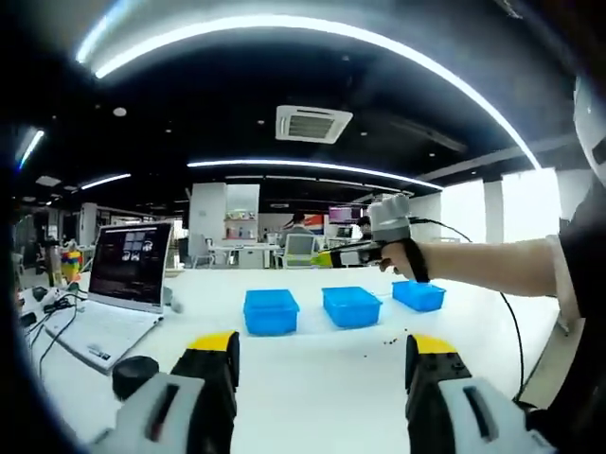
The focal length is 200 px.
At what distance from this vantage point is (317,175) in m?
4.109

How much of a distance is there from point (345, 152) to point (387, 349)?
3.564 m

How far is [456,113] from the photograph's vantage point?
1.646 metres

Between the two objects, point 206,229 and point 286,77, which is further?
point 206,229

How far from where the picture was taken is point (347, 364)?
27.9 cm

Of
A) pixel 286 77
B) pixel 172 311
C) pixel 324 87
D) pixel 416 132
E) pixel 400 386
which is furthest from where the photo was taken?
pixel 416 132

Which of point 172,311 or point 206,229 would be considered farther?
point 206,229

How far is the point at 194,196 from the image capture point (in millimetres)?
3983

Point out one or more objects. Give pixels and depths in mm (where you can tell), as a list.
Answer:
- laptop (118, 284)
- white counter (322, 369): 267 mm

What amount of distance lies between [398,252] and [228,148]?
362.8cm

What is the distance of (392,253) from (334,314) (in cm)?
21.6

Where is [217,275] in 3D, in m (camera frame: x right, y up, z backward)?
(-0.512, -0.162, -0.930)

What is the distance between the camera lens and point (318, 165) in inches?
144.47

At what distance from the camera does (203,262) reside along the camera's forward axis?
2.526m

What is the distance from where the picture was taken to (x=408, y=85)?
57.22 inches

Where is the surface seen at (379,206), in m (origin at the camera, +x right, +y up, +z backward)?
(0.101, 0.061, -0.307)

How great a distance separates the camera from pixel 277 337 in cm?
36.9

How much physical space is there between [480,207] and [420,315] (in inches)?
167.14
